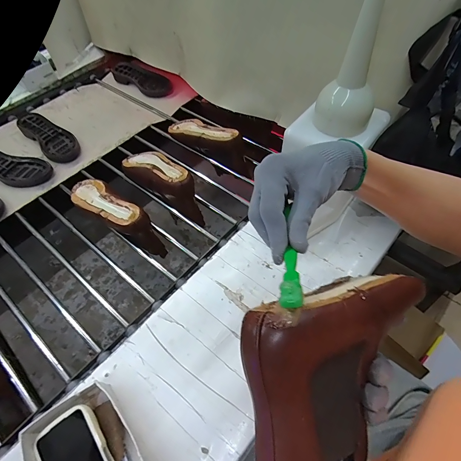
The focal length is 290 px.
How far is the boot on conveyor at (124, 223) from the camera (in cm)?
63.3
